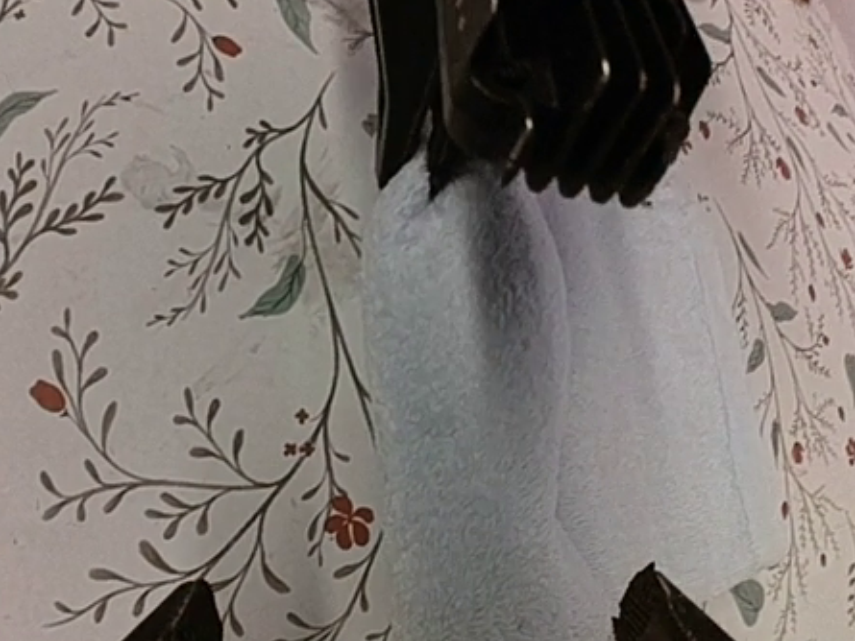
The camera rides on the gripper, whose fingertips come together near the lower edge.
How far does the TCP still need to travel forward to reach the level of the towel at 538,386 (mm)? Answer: ~78 mm
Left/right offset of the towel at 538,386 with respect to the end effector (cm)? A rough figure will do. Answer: right: 3 cm
